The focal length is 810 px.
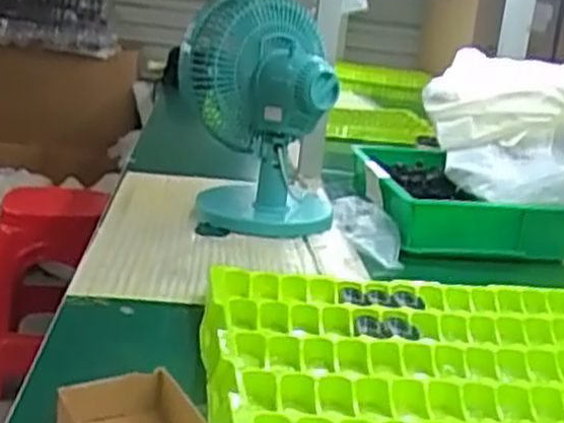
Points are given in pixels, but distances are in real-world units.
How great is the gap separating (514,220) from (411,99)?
1569 mm

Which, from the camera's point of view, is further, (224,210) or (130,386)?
(224,210)

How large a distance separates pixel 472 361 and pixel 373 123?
4.151 feet

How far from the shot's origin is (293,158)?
1590mm

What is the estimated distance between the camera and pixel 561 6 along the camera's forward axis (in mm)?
2592

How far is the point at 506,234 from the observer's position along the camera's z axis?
42.61 inches

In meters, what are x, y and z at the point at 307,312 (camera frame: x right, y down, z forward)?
(0.026, 0.101, 0.798)

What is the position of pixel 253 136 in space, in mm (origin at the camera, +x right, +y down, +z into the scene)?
(-41, -107, 1149)

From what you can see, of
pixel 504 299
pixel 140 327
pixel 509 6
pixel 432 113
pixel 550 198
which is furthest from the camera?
pixel 509 6

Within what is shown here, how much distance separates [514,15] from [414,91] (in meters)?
1.195

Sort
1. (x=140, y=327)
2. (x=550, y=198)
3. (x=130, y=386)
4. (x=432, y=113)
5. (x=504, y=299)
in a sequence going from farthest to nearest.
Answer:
(x=432, y=113), (x=550, y=198), (x=504, y=299), (x=140, y=327), (x=130, y=386)

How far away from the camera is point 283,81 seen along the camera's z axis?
1159 mm

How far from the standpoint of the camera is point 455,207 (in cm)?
106.2

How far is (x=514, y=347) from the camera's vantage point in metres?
0.759

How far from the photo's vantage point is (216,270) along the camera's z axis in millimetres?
870

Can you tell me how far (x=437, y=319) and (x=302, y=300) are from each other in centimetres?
14.1

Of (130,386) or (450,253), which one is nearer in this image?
(130,386)

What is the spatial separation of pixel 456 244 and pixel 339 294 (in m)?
0.297

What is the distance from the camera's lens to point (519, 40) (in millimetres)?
1435

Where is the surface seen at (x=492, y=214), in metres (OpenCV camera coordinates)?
(0.283, 0.004, 1.076)

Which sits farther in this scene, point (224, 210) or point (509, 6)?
point (509, 6)

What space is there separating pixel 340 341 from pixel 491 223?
1.381 ft

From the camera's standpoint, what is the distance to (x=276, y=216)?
3.692 feet
